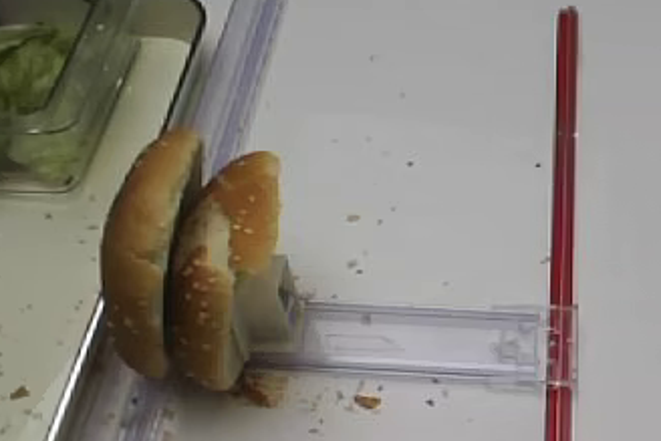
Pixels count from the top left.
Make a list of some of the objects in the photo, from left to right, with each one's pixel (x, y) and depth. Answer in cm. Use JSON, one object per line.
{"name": "sesame burger bun", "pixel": [140, 226], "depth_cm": 32.5}
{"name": "sesame burger bun", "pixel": [230, 234], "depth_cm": 34.0}
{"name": "clear plastic rail", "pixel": [514, 347], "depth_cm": 40.9}

